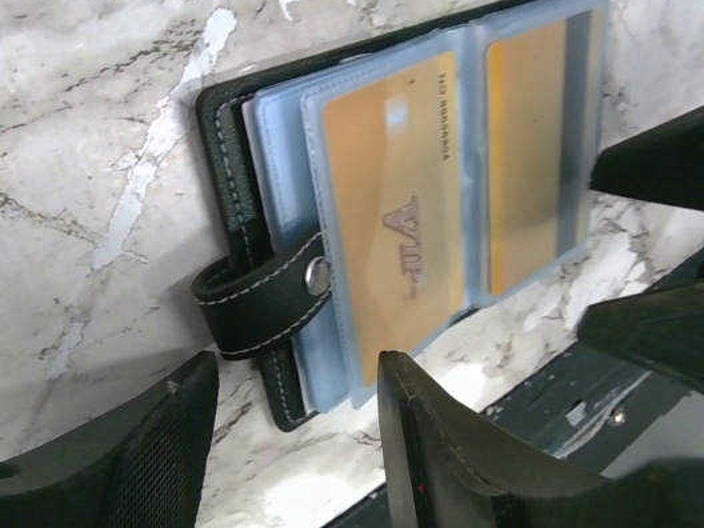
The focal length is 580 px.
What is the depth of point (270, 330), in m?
0.141
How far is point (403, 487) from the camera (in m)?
0.107
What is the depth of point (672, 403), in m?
0.403
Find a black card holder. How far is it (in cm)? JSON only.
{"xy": [255, 280], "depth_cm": 13.4}
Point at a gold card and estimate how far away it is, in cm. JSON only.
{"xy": [526, 58], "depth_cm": 17.2}
